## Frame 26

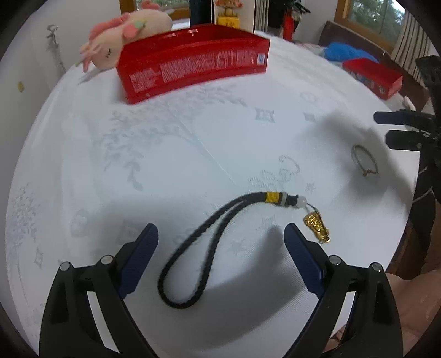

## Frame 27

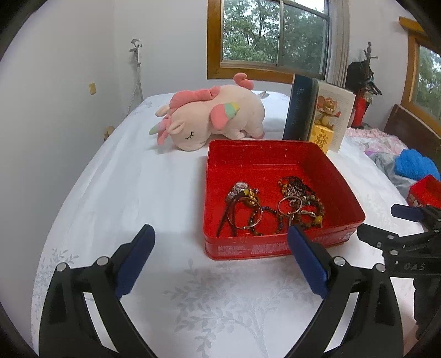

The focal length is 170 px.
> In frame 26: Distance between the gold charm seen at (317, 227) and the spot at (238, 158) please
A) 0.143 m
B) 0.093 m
B) 0.093 m
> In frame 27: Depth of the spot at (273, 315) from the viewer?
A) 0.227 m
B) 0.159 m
B) 0.159 m
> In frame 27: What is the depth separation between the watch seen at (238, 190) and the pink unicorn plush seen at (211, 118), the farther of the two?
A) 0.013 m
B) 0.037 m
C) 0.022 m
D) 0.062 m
D) 0.062 m
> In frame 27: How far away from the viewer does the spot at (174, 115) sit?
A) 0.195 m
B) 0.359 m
B) 0.359 m
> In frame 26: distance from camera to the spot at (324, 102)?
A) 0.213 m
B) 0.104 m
A) 0.213 m
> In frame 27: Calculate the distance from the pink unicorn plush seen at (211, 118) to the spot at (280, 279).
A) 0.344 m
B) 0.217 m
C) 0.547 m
A) 0.344 m
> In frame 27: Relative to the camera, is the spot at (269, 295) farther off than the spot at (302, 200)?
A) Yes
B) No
B) No
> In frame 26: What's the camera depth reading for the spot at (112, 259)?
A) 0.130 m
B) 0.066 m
B) 0.066 m
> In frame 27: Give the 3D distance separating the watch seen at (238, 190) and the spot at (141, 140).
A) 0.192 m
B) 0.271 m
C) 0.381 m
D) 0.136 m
C) 0.381 m
